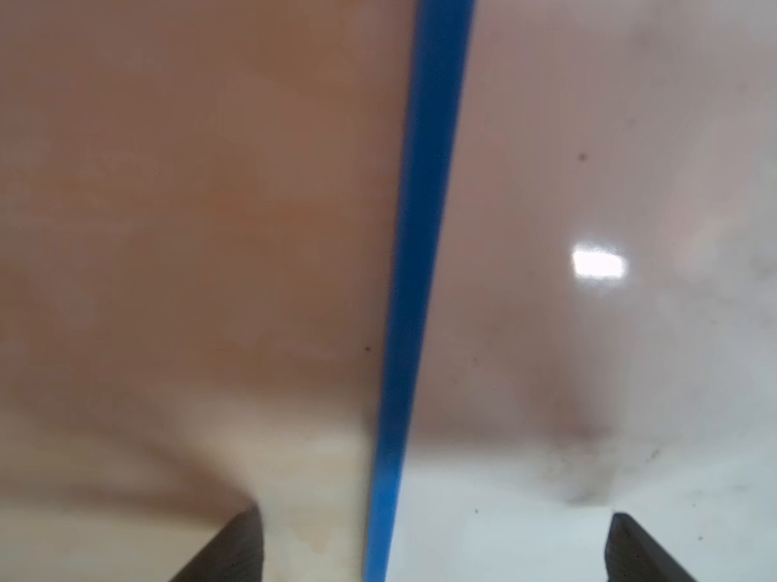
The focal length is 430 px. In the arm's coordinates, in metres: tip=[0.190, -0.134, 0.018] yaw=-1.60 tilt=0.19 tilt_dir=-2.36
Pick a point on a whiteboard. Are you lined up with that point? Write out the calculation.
Whiteboard: at (730, 330)
Going straight down, the gripper lands at: (433, 506)
Error right in the picture ≈ 0.055 m
Error up in the picture ≈ 0.045 m
Picture right, in the arm's axes = (cos(yaw), sin(yaw)) = (cos(-1.60), sin(-1.60)) = (-0.029, -1.000)
Picture up, in the arm's axes = (-sin(yaw), cos(yaw)) = (1.000, -0.029)
Move = error right × picture right + error up × picture up = 0.055 × (-0.029, -1.000) + 0.045 × (1.000, -0.029) = (0.043, -0.056) m
New position = tip + move = (0.190, -0.134) + (0.043, -0.056) = (0.233, -0.190) m
Length of the move = √(0.043² + (-0.056)²) = 0.071 m
Lined up (within 0.02 m)? 0.071 ≥ 0.02, so no
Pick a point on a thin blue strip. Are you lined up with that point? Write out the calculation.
Thin blue strip: at (427, 125)
Going straight down, the gripper lands at: (433, 506)
Error right in the picture ≈ 0.000 m
Error up in the picture ≈ 0.081 m
Picture right, in the arm's axes = (cos(yaw), sin(yaw)) = (cos(-1.60), sin(-1.60)) = (-0.029, -1.000)
Picture up, in the arm's axes = (-sin(yaw), cos(yaw)) = (1.000, -0.029)
Move = error right × picture right + error up × picture up = 0.000 × (-0.029, -1.000) + 0.081 × (1.000, -0.029) = (0.081, -0.002) m
New position = tip + move = (0.190, -0.134) + (0.081, -0.002) = (0.271, -0.136) m
Length of the move = √(0.081² + (-0.002)²) = 0.081 m
Lined up (within 0.02 m)? 0.081 ≥ 0.02, so no
